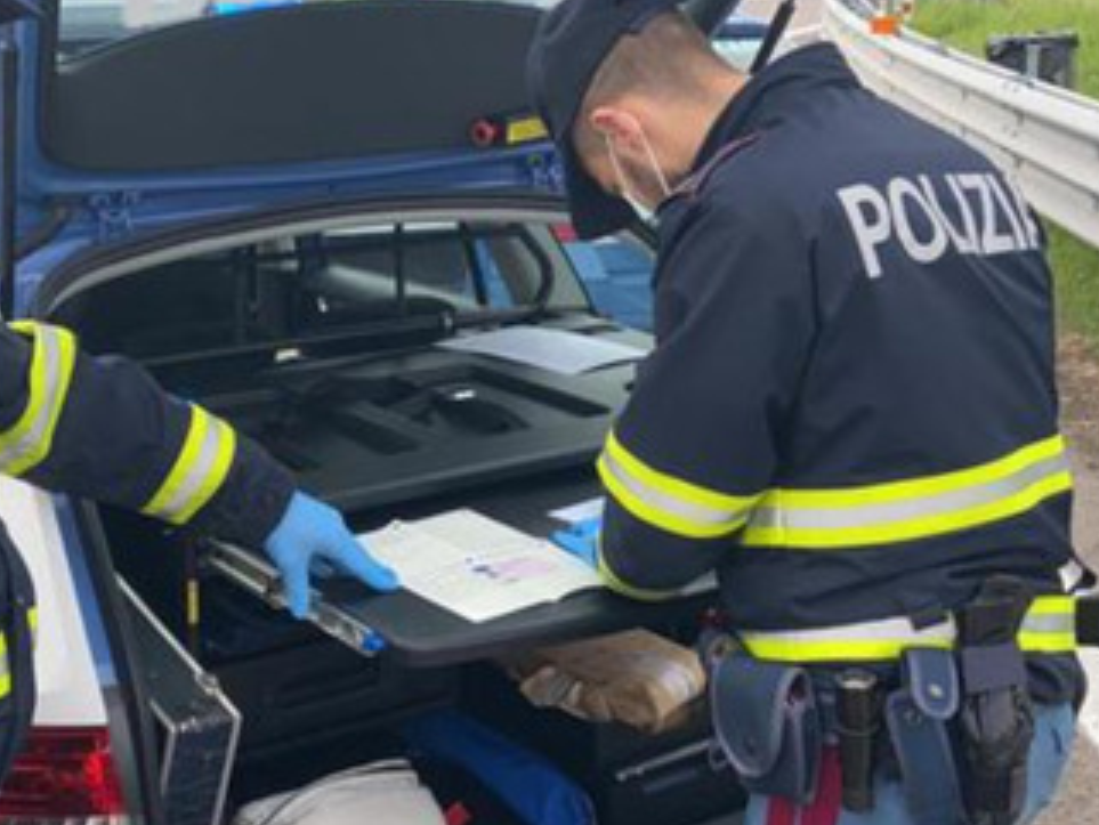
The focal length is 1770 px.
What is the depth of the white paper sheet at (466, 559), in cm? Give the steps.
Edge pixels: (361, 537), (601, 585)
Physical size ≈ 31.8 cm
Size in pixels = √((601 − 361)² + (585 − 537)²) = 245 px
Depth = focal length × physical size / size in pixels = 1770 × 31.8 / 245 = 229.7 cm
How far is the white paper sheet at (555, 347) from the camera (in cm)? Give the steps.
Edge pixels: (449, 338), (636, 361)
Physical size ≈ 34.3 cm
Size in pixels = √((636 − 449)² + (361 − 338)²) = 188 px
Depth = focal length × physical size / size in pixels = 1770 × 34.3 / 188 = 322.9 cm
